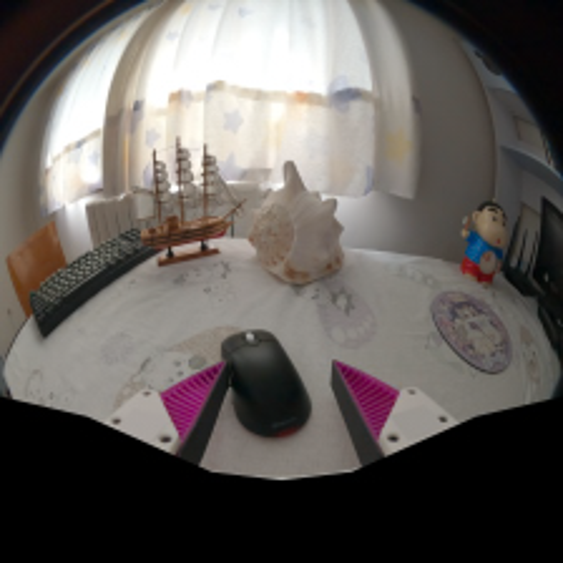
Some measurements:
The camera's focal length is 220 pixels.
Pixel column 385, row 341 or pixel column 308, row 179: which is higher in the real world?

Pixel column 308, row 179

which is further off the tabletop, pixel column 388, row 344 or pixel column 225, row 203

Pixel column 225, row 203

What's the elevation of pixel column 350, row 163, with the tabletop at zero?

Around 19.9 centimeters

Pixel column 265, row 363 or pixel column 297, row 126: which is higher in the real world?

Pixel column 297, row 126

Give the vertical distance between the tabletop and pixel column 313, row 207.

Around 11.9 centimeters

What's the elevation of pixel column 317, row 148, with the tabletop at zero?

Around 23.1 centimeters

